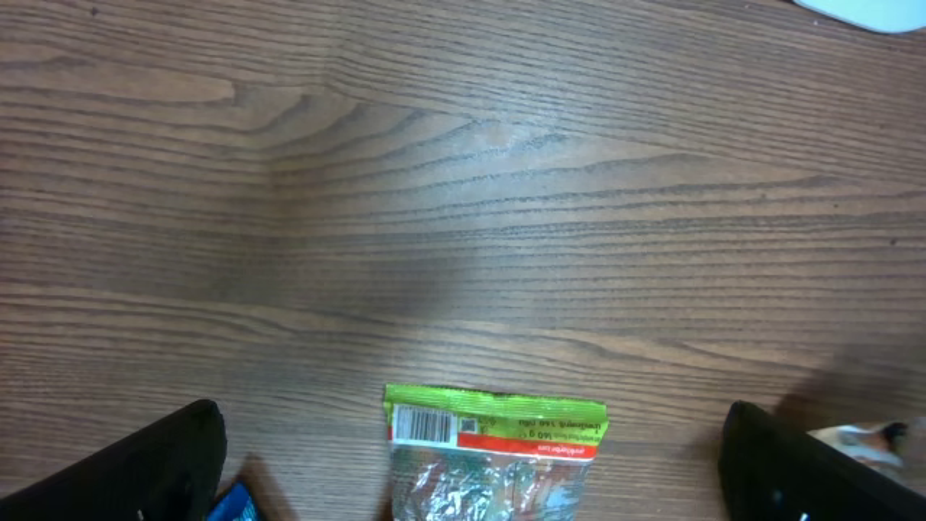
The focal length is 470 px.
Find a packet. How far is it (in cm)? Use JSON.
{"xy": [494, 450], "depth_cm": 27.3}
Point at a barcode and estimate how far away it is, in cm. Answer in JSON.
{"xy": [423, 426], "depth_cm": 27.5}
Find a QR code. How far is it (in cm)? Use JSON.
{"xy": [468, 421], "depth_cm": 28.1}
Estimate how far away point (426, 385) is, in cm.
29.2
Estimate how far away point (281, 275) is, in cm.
27.1
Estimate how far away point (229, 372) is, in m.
0.28
